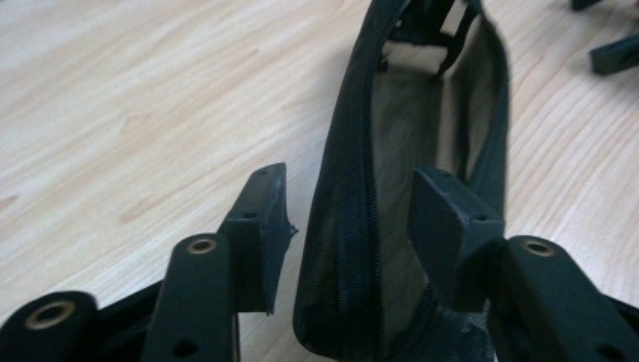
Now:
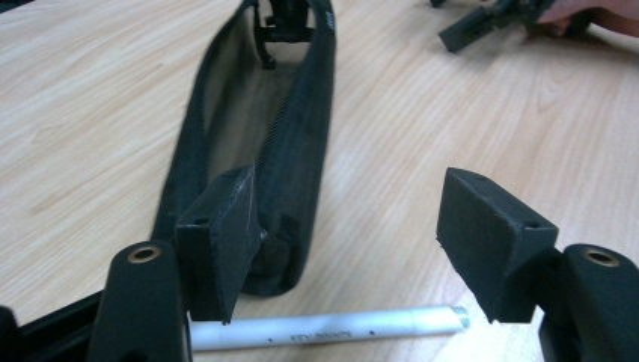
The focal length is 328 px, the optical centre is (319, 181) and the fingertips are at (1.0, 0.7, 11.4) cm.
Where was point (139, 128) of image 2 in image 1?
[234, 130]
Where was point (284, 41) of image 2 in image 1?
[409, 42]
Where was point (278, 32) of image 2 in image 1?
[403, 31]
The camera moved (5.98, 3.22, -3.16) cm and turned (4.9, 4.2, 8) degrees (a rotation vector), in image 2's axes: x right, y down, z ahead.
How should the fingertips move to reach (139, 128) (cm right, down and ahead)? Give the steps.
Match in image 1: (234, 130)
Lens distortion: small
With the camera's turn undone = (234, 130) rotated by (-4.9, -4.2, -8) degrees = (204, 172)
Disparity in x = 204 - 139 = 65 px
Pixels from centre = 204 - 319 = -115 px
Depth = (focal length × move right - pixels from centre × move ahead) / disparity = (328 × 5.98 - (-115) × (-3.16)) / 65 = (1961.44 - 363.4) / 65 = 1598.04 / 65 = 24.6 cm
Right of the camera = (x - centre x) × depth / focal length = (139 - 319) × 24.6 / 328 = -13.5 cm
Down from the camera = (y - centre y) × depth / focal length = (128 - 181) × 24.6 / 328 = -4.0 cm
Offset = (right, down, depth) - fingertips = (-13.5, -4.0, 24.6) - (1.0, 0.7, 11.4) = (-14.5, -4.7, 13.2) cm
Would closing now pinch that exact spot? no
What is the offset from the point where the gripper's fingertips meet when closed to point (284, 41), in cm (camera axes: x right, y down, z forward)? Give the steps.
Match in image 1: (409, 42)
Lens distortion: small
With the camera's turn undone = (409, 42) rotated by (-4.9, -4.2, -8) degrees = (364, 67)
Disparity in x = 364 - 284 = 80 px
Pixels from centre = 364 - 319 = 45 px
Depth = (focal length × move right - pixels from centre × move ahead) / disparity = (328 × 5.98 - 45 × (-3.16)) / 80 = (1961.44 - (-142.2)) / 80 = 2103.64 / 80 = 26.3 cm
Right of the camera = (x - centre x) × depth / focal length = (284 - 319) × 26.3 / 328 = -2.8 cm
Down from the camera = (y - centre y) × depth / focal length = (41 - 181) × 26.3 / 328 = -11.2 cm
Offset = (right, down, depth) - fingertips = (-2.8, -11.2, 26.3) - (1.0, 0.7, 11.4) = (-3.8, -11.9, 14.9) cm
Would closing now pinch that exact spot? no
